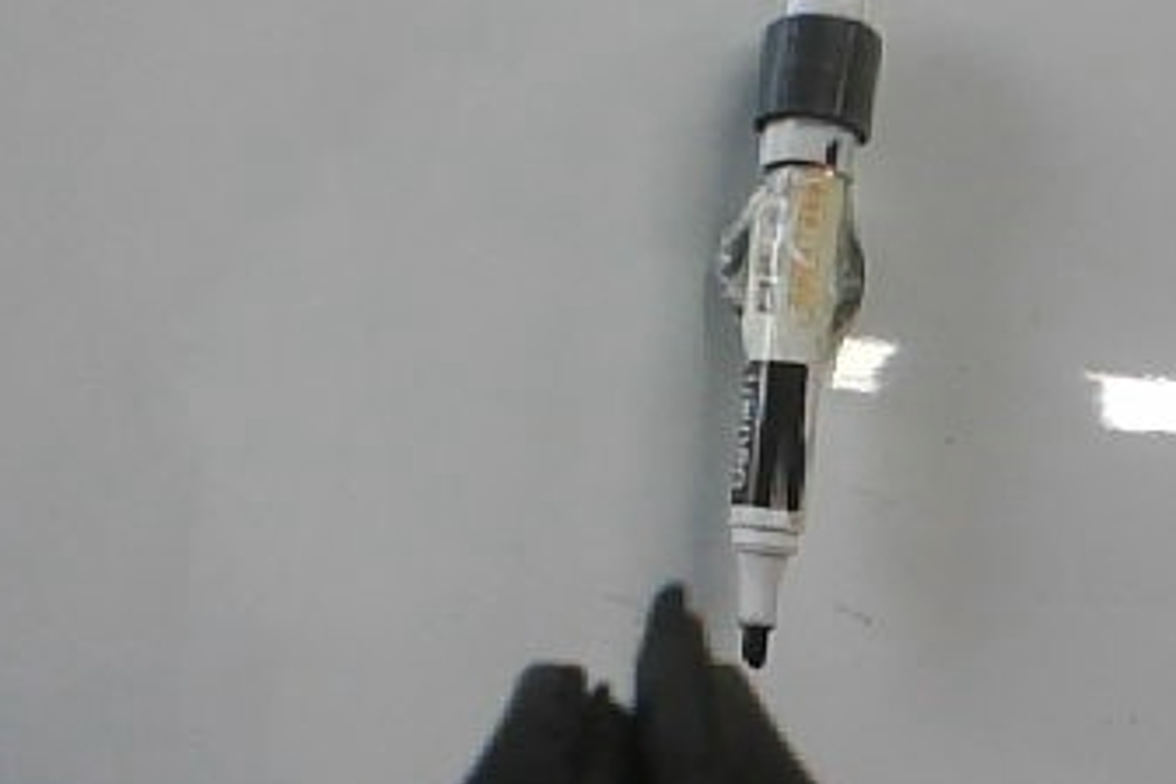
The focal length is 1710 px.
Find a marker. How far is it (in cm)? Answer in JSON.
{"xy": [796, 302], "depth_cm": 33.1}
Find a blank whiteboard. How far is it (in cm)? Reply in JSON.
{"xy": [47, 334], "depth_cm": 36.0}
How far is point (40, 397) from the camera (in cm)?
35.9
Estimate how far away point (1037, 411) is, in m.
0.355
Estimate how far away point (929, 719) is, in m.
0.351
